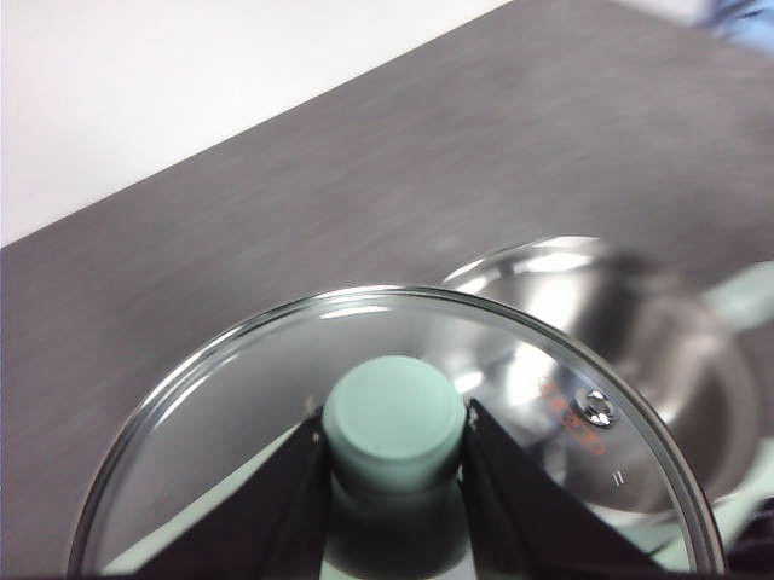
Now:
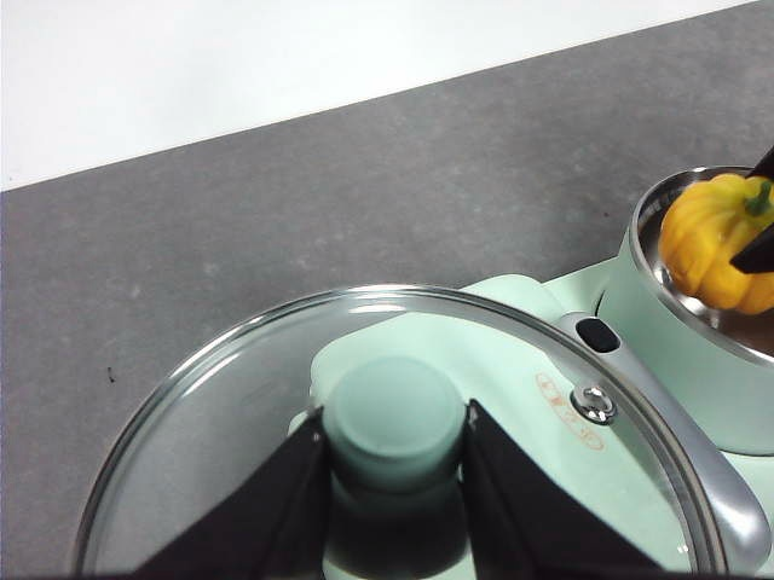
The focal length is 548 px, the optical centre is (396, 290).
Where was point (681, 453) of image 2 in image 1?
moved
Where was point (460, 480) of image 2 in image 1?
on the gripper
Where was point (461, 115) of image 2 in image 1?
[260, 175]
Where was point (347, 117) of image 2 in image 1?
[125, 204]
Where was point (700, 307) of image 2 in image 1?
hidden
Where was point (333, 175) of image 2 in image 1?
[114, 286]
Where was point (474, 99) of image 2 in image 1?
[272, 152]
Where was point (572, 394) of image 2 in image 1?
moved
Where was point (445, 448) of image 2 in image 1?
moved
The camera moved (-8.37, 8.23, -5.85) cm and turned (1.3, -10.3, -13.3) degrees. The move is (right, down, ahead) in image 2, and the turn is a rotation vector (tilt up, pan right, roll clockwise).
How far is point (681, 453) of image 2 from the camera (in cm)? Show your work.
Match in image 1: it moved, so can't triangulate
Depth ≈ 15.6 cm
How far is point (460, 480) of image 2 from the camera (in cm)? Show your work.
Match in image 1: it moves with the camera, so can't triangulate
Depth ≈ 10.4 cm
